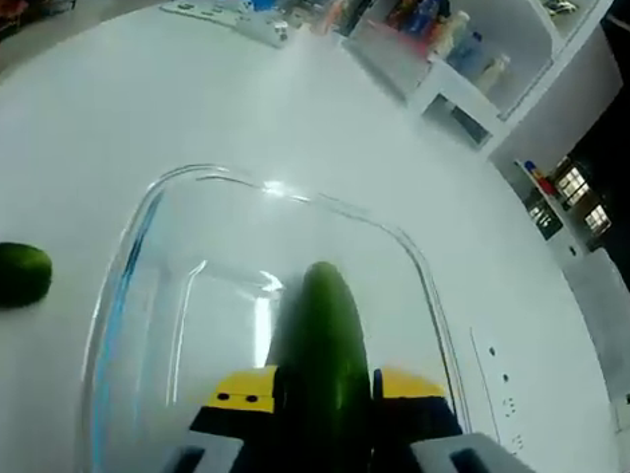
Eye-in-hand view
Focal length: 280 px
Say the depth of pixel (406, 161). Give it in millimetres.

399

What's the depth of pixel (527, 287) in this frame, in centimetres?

35.8

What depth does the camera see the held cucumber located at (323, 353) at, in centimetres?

10.0

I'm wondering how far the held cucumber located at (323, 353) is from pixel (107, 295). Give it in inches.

4.4

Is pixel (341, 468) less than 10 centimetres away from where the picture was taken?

yes

